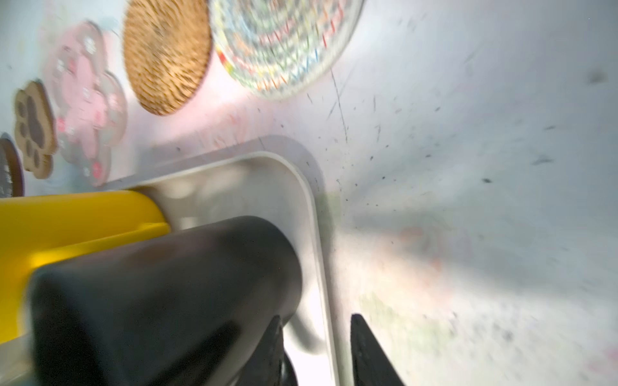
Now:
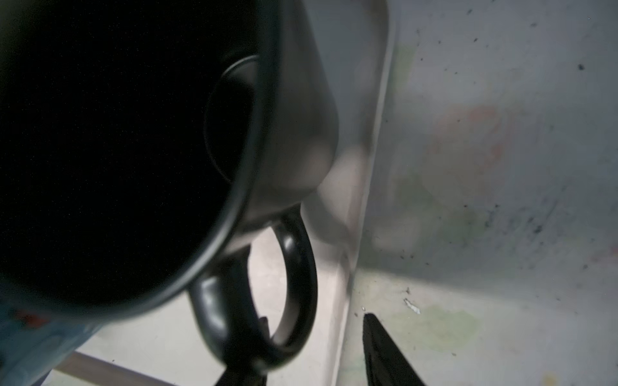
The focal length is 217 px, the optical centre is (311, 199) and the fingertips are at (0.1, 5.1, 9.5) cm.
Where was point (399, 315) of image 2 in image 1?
out of view
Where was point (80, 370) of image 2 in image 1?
out of view
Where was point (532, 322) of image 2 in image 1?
out of view
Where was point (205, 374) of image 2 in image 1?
out of view
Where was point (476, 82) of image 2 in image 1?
[396, 209]
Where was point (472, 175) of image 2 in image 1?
[421, 287]
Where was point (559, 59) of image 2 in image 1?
[463, 178]
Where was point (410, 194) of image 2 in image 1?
[372, 308]
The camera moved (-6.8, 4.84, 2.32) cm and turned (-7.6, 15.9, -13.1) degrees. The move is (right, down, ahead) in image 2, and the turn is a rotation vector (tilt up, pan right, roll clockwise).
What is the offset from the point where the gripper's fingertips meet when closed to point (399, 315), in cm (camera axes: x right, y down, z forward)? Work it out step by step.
Match in image 1: out of view, so can't triangulate
Depth by eye ≈ 13.0 cm
Right of the camera ≈ 5.3 cm
Down from the camera ≈ 6.4 cm
Offset = (right, down, depth) − fingertips = (5.3, 6.4, 13.0) − (0.1, 5.1, 9.5) = (5.2, 1.3, 3.5) cm
If I closed now, would that point be between the fingertips? no
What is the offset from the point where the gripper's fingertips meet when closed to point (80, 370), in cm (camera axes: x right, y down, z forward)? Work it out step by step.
Match in image 1: out of view, so can't triangulate
Depth by eye ≈ 18.5 cm
Right of the camera ≈ -19.8 cm
Down from the camera ≈ 13.6 cm
Offset = (right, down, depth) − fingertips = (-19.8, 13.6, 18.5) − (0.1, 5.1, 9.5) = (-19.9, 8.5, 9.0) cm
If I closed now, would that point be between the fingertips? no
